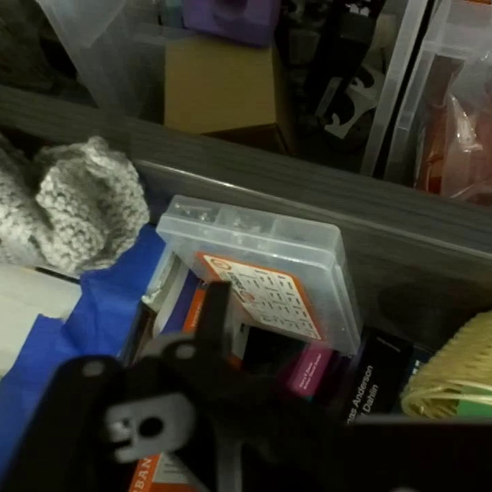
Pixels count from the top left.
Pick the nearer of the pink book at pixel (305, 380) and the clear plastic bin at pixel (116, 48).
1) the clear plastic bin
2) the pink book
2

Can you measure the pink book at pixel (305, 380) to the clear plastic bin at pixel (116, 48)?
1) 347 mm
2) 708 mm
1

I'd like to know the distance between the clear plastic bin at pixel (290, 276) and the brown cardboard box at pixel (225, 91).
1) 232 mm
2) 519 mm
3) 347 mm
1

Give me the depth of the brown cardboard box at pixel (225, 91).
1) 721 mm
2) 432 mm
2

